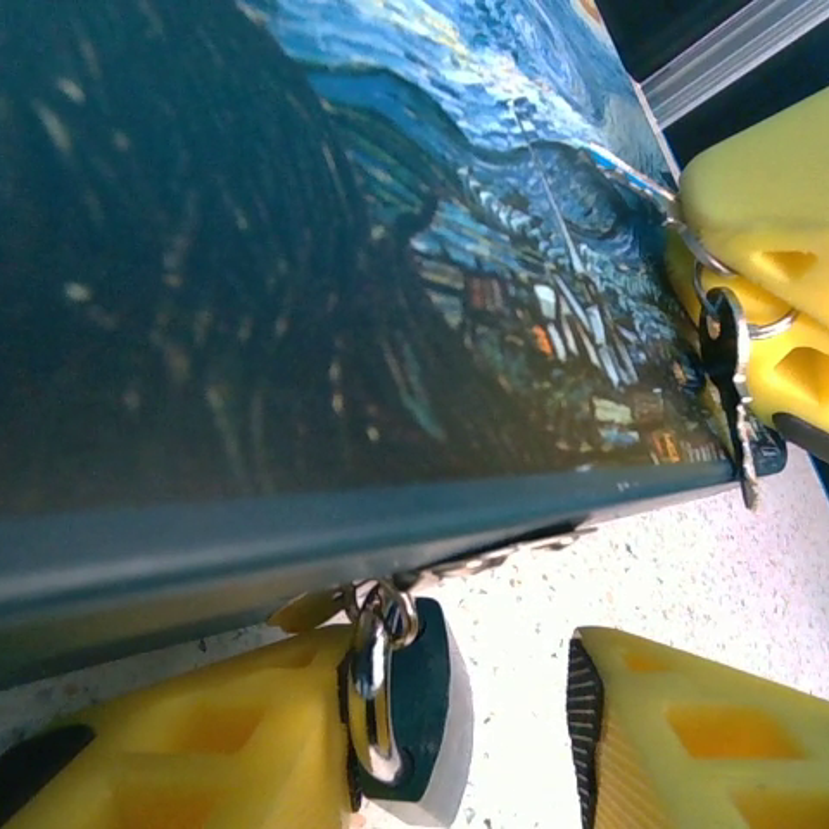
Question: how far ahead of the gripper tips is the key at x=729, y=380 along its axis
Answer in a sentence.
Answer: The approach-axis offset between the TCP and the key at x=729, y=380 is 1.5 centimeters.

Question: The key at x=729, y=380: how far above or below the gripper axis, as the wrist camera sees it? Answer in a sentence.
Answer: Aligning the fingers with the key at x=729, y=380, as seen in the wrist camera, takes a vertical move of 3.6 centimeters up.

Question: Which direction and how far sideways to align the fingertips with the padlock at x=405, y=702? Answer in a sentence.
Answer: With respect to the gripper tips, the lateral displacement of the padlock at x=405, y=702 is 0.8 centimeters left.

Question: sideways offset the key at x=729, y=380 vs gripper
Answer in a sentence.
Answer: The lateral shift required before the jaws line up with the key at x=729, y=380 is 3.4 centimeters right.

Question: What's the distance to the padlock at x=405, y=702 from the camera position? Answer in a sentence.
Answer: Measured from the camera, the padlock at x=405, y=702 is 8.5 centimeters away.

